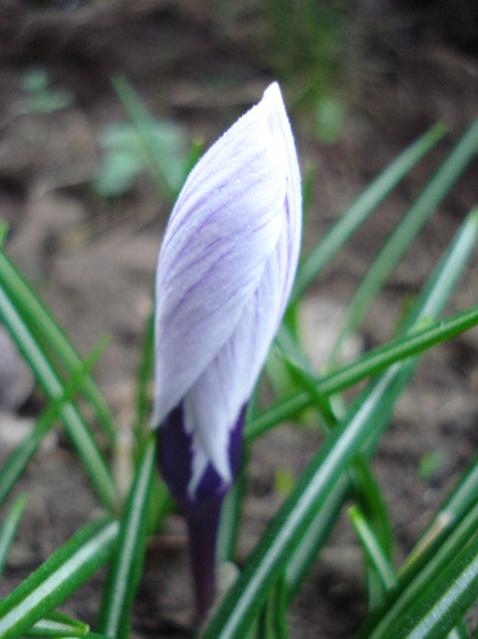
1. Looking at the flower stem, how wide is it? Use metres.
0.003 metres
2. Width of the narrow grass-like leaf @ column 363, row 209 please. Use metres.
0.004 metres
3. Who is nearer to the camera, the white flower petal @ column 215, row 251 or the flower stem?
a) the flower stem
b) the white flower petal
b
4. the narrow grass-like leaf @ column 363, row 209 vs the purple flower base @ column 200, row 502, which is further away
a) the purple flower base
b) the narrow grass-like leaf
b
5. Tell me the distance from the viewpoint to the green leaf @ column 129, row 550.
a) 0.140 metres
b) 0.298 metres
a
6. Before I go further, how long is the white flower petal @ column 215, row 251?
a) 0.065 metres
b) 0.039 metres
b
